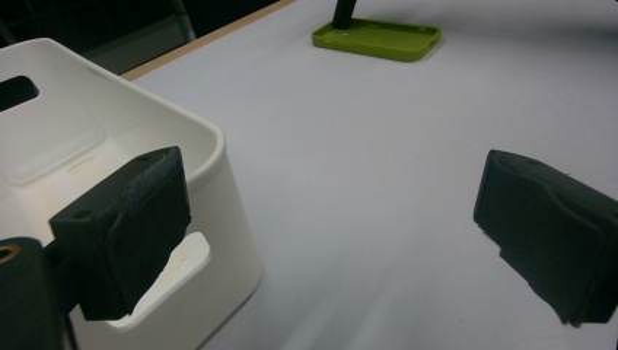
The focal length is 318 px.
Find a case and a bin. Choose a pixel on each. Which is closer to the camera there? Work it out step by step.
Case: at (379, 39), depth: about 40.0 cm
Bin: at (197, 131), depth: about 13.7 cm
Comparison: 13.7 < 40.0
Answer: bin
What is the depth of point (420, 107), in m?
0.285
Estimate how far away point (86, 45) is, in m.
1.687
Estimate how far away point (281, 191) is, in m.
0.230
